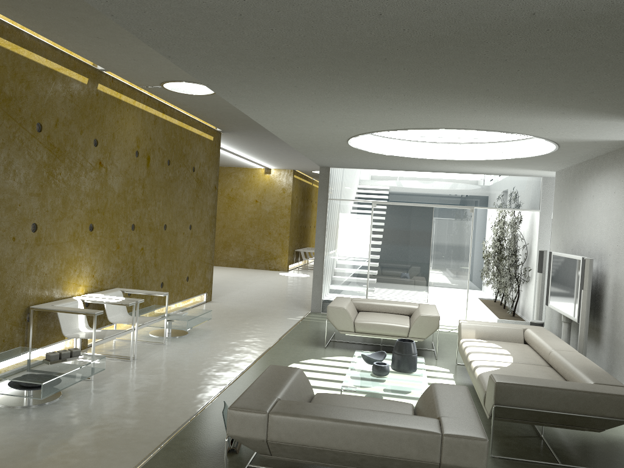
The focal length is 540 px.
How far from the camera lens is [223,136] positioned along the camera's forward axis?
11.0 m

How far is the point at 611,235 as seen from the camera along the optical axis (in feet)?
19.8

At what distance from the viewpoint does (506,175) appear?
9.43 m

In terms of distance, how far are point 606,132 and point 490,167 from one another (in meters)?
3.32

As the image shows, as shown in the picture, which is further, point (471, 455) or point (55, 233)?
point (55, 233)

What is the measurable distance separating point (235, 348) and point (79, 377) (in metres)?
2.45

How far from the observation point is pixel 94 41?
5245mm

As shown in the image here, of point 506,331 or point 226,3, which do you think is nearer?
point 226,3

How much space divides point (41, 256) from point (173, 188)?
321 cm

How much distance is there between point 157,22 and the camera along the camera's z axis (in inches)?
114

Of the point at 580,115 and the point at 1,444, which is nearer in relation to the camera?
the point at 1,444

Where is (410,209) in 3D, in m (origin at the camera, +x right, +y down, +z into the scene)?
(1.76, -0.44, 9.67)

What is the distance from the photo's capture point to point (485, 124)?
5.08 metres

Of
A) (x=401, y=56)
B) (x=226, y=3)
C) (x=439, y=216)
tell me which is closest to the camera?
(x=226, y=3)

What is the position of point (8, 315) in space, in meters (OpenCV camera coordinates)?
(-2.88, 0.78, 5.12)

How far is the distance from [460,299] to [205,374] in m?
5.37

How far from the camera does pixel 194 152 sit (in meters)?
9.28

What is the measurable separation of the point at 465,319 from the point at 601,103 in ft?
19.9

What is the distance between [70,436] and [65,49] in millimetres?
3941

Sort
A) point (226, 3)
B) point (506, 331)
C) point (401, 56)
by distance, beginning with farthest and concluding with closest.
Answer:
1. point (506, 331)
2. point (401, 56)
3. point (226, 3)

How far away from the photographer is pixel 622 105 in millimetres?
4071

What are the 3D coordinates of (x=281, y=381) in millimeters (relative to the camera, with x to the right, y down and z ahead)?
(-207, 1012, 3703)

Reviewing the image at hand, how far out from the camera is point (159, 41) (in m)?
3.21
